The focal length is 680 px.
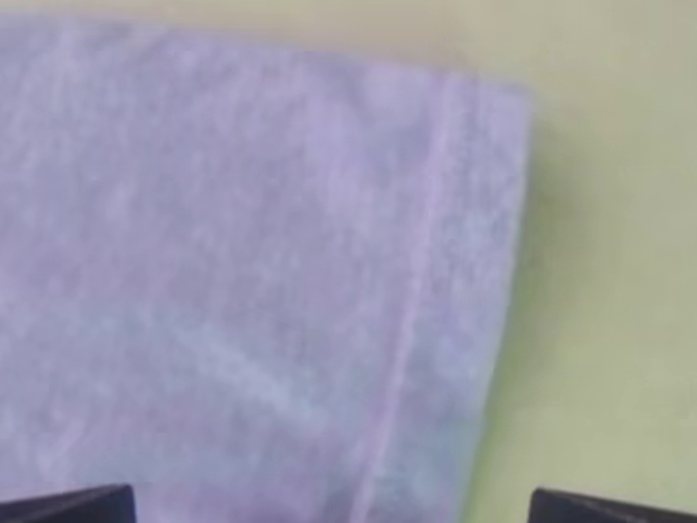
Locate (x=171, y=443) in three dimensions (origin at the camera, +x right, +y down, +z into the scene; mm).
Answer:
(-39, 39, 139)

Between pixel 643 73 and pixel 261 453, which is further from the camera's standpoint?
pixel 643 73

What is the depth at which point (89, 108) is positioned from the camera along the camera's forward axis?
0.161 meters

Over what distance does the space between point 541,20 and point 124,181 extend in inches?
4.96

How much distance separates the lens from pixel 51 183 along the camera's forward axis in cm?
15.4

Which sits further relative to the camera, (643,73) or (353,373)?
(643,73)

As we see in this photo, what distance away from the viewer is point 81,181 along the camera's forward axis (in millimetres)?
155

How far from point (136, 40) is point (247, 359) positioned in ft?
0.298

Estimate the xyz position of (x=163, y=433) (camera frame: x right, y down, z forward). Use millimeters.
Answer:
(-40, 37, 140)

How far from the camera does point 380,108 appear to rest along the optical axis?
17.0cm

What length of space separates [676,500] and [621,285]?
5.7cm

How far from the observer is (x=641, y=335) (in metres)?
0.161

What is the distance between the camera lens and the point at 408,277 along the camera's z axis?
157 millimetres

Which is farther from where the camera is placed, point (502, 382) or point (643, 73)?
point (643, 73)

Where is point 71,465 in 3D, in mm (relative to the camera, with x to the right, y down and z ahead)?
(-61, 44, 135)

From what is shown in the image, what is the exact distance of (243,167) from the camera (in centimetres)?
16.0

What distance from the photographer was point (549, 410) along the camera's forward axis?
0.152 metres

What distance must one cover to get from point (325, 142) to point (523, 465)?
0.091m

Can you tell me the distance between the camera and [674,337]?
0.532 ft

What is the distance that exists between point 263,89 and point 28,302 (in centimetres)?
7.8

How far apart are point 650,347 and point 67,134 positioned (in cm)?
15.8
